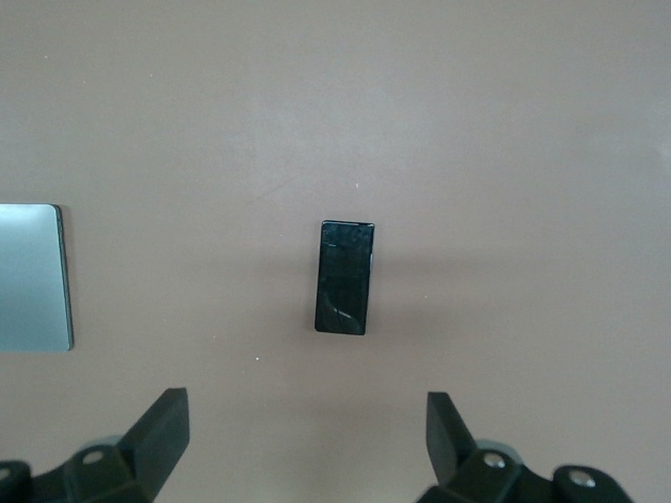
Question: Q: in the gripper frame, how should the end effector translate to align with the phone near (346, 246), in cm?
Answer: right: 2.6 cm, then up: 2.3 cm

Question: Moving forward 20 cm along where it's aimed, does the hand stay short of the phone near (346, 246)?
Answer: yes

